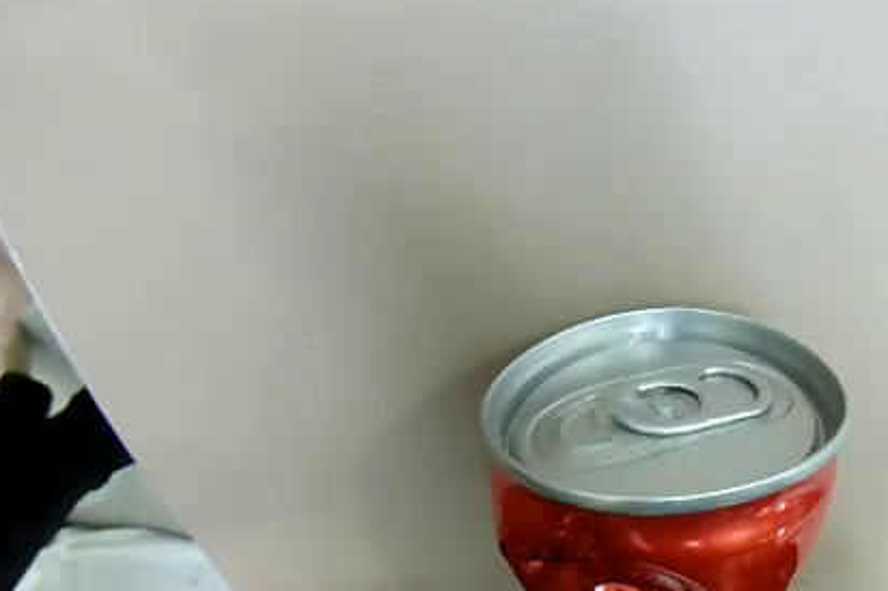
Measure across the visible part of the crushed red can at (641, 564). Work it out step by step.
True size ≈ 4.4 cm
Opposite edges: (509, 564), (800, 564)
Size in pixels = 800 - 509 = 291 px
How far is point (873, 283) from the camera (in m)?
0.134
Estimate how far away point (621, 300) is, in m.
0.134
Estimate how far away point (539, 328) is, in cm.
13.6
